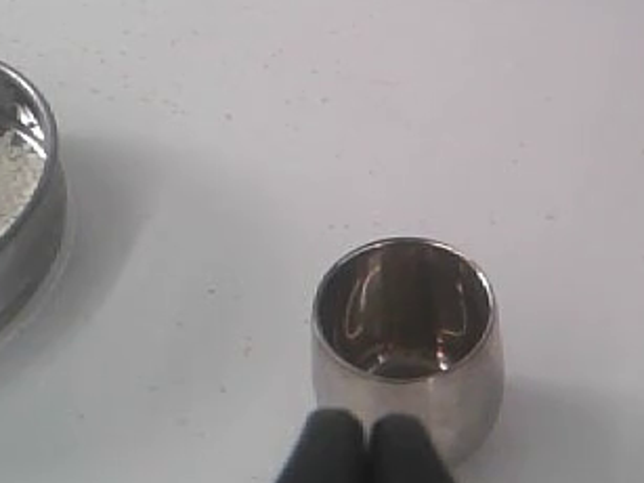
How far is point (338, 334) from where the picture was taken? 405 mm or so.
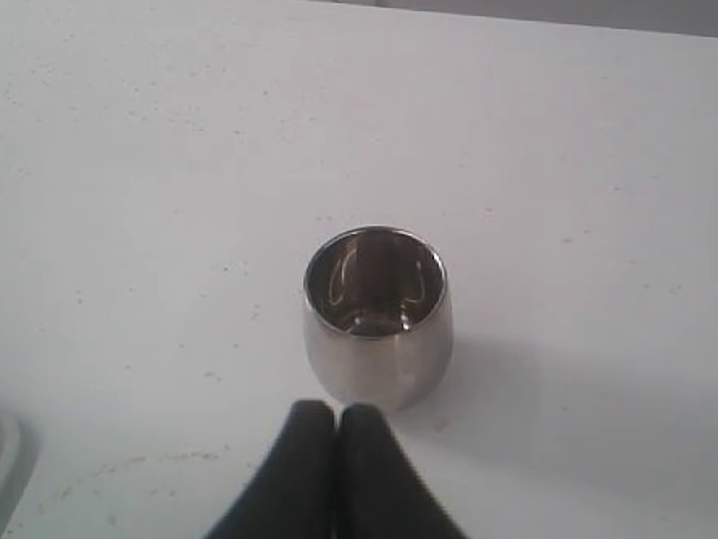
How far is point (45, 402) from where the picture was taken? 424 mm or so.
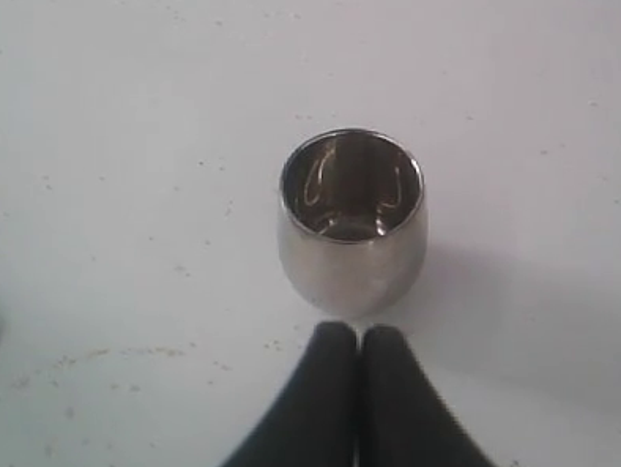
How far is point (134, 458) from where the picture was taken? 366 mm or so.
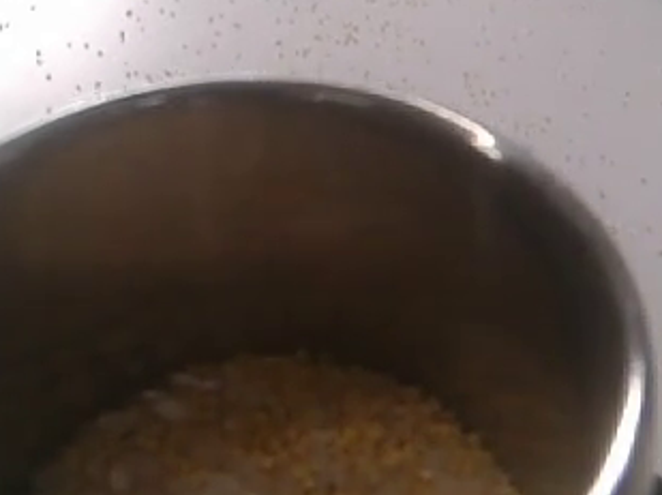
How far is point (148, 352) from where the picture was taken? 133 mm or so.
